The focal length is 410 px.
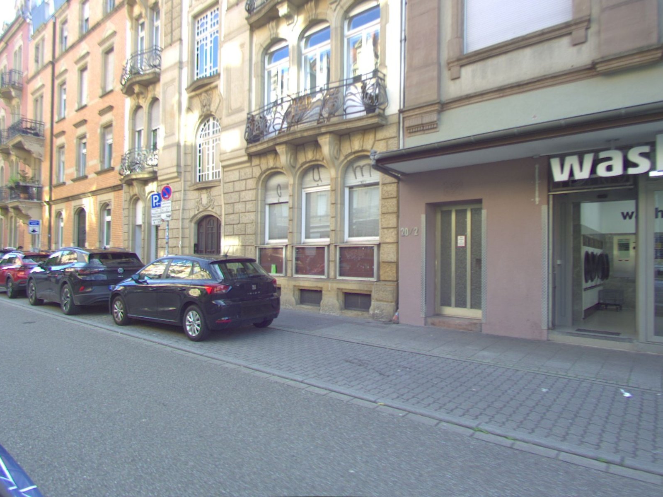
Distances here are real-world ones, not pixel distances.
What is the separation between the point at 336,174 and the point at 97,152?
14.0 metres

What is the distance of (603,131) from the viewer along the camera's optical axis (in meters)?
5.76

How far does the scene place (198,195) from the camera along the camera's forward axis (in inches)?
532

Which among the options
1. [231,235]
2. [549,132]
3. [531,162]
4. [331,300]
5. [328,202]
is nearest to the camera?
[549,132]

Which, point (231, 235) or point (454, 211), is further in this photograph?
point (231, 235)

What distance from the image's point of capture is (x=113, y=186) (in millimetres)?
17040

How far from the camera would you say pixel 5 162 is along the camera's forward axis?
26895 mm

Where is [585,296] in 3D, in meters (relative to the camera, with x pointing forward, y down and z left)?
(8.03, 0.90, -4.86)

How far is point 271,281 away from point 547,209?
4768 millimetres

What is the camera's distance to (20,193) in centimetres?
2236

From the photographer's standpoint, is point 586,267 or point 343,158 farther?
point 343,158

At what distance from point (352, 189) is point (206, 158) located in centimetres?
617

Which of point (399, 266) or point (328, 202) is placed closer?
point (399, 266)

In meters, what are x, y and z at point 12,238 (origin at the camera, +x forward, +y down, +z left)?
(26.30, -0.62, 20.63)

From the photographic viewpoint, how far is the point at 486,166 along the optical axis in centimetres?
743

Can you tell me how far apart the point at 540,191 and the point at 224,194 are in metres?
8.71

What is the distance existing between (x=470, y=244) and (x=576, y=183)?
201cm

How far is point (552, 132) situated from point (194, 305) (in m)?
6.08

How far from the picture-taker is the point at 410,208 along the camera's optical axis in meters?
8.33

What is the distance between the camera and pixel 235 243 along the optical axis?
39.4ft

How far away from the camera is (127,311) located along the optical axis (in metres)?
8.26

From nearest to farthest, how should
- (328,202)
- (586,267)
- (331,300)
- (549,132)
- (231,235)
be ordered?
(549,132)
(586,267)
(331,300)
(328,202)
(231,235)

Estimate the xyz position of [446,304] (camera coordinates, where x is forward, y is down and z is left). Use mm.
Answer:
(8289, 1079, -2288)
